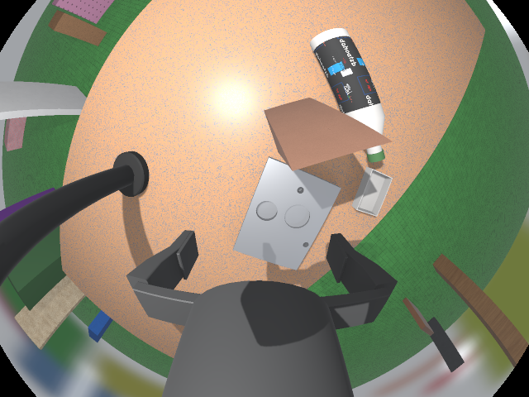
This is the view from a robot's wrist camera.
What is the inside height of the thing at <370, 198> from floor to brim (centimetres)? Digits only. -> 2
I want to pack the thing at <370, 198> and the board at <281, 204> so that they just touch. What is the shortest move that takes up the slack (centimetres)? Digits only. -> 4
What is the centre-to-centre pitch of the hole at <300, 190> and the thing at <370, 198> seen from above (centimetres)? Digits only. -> 14
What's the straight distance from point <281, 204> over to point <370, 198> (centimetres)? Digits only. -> 17
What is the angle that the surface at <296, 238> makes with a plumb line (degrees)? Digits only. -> 90
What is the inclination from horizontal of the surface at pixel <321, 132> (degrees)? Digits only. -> 69
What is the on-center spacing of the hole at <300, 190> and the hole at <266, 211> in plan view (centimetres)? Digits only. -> 7
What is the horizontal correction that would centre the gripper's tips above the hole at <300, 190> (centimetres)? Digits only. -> 6
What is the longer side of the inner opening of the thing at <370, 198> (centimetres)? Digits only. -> 7
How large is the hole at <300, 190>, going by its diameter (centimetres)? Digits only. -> 1
